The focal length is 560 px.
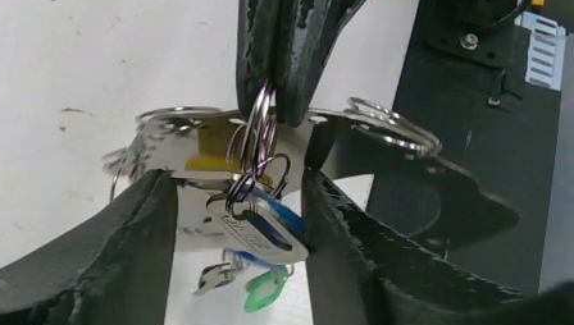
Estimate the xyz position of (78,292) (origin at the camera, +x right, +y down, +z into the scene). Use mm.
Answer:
(-26, 16, 70)

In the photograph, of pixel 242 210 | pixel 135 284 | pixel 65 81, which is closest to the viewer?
pixel 135 284

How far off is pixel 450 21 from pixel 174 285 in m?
0.31

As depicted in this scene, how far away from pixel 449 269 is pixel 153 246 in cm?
5.4

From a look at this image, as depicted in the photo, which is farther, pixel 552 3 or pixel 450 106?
pixel 552 3

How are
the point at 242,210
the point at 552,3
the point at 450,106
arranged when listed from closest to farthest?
the point at 242,210, the point at 450,106, the point at 552,3

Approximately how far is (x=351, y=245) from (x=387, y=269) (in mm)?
11

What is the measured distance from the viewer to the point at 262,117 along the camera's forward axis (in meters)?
0.12

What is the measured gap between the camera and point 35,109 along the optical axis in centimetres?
41.0

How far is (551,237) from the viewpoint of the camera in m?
0.43

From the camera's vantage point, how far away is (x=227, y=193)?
134mm

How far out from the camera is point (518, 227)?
42.6cm

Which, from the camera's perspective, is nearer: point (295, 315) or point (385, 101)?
point (295, 315)

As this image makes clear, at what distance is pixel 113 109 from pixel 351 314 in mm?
372

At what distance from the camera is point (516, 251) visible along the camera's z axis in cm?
42.0

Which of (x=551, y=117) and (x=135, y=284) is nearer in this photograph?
(x=135, y=284)

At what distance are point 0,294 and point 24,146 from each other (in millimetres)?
370

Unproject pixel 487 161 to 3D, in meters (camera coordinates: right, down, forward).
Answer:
(0.153, -0.001, 0.442)

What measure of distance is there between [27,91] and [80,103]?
4.3 cm

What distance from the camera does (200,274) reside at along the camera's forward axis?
0.38 metres

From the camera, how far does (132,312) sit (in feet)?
0.30

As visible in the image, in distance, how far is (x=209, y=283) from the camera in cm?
37.4

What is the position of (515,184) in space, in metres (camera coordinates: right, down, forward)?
(0.172, 0.016, 0.439)
